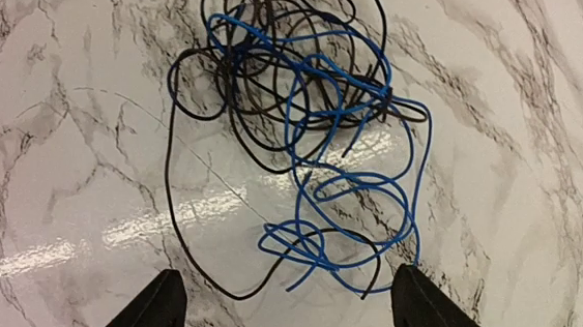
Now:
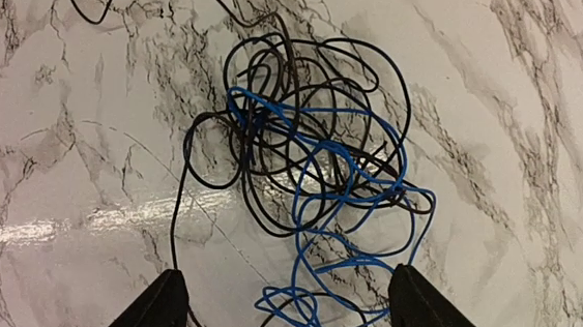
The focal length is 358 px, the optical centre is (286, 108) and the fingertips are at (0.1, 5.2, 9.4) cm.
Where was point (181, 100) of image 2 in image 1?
[167, 54]
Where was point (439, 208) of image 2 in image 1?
[437, 131]
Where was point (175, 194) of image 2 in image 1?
[167, 141]
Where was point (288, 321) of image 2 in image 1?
[296, 261]
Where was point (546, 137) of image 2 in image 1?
[537, 58]
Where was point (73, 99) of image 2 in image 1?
[64, 71]
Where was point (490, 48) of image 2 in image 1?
out of view
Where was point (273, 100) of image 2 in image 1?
[251, 26]
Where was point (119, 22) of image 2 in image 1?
out of view
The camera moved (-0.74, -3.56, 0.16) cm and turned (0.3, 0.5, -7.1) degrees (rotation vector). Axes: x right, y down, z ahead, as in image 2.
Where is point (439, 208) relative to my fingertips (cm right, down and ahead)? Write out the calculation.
Match in image 1: (437, 131)
Lens distortion: too large to triangulate
Depth by eye ≈ 20.5 cm
Right of the camera ≈ 9.6 cm
Down from the camera ≈ 6.3 cm
From the fingertips = (right, down, depth) − fingertips = (9.6, 6.3, 20.5) − (0.1, 5.2, 9.4) = (9.5, 1.1, 11.1) cm
Would the fingertips close on that exact spot? no
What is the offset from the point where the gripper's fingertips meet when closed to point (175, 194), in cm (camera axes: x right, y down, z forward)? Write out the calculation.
Match in image 1: (167, 141)
Lens distortion: small
With the camera's turn undone = (167, 141) rotated by (-0.3, -0.5, 7.1) degrees = (160, 128)
Parallax in y = 128 − 194 = -66 px
Pixels from centre = 128 − 108 = 20 px
Depth = (focal length × move down − pixels from centre × move ahead) / parallax = (358 × (-3.56) − 20 × 0.16) / (-66) = (-1274.48 − 3.2) / (-66) = -1277.68 / (-66) = 19.4 cm
Right of the camera ≈ -6.4 cm
Down from the camera ≈ 4.8 cm
From the fingertips = (right, down, depth) − fingertips = (-6.4, 4.8, 19.4) − (0.1, 5.2, 9.4) = (-6.5, -0.4, 10.0) cm
Would the fingertips close on that exact spot? no
